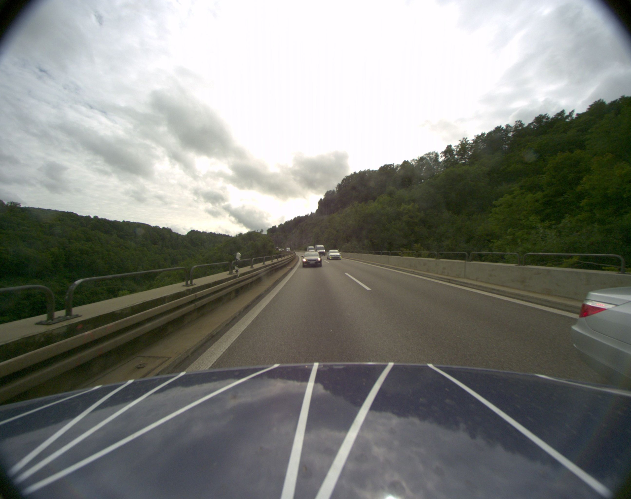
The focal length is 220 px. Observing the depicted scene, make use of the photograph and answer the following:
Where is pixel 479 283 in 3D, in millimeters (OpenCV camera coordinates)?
(6271, 1231, 8516)

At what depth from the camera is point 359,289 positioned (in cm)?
897

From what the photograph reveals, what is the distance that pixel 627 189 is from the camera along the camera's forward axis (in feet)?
40.9

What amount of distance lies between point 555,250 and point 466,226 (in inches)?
1668

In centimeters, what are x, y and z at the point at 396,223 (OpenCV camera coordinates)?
(2194, -774, 6103)

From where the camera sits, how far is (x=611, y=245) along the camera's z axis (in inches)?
455

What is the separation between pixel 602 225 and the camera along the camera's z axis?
1352cm

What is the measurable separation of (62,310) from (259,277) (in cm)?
721

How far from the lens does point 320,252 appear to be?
54.4 metres

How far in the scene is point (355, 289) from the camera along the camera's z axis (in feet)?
29.6

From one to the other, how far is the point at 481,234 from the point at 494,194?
97.5 ft

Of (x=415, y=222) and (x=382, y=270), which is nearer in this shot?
(x=382, y=270)

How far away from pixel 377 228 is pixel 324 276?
47137mm

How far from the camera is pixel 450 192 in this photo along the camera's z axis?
66.9 m

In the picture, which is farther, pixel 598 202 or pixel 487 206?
pixel 487 206

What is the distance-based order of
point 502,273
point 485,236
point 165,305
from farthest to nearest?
point 485,236
point 502,273
point 165,305

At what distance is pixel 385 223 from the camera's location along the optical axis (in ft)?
201

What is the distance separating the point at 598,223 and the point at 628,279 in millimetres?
19196

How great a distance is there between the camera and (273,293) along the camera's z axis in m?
8.81

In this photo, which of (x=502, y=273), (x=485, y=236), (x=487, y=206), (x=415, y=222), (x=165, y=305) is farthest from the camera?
(x=487, y=206)

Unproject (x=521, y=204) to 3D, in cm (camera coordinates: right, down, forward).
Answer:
(2464, -572, 2670)

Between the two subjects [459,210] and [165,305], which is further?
[459,210]

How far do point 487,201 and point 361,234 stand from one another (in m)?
37.2
